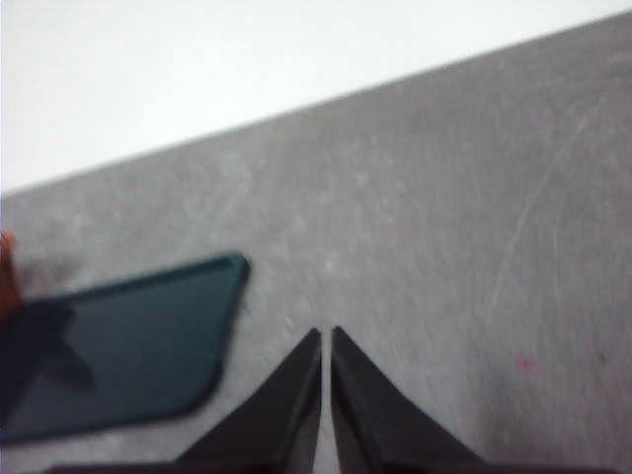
Determine how far the end effector tips are from the dark flat tray at (118, 341). A rough figure will do.
That's about 12 inches.
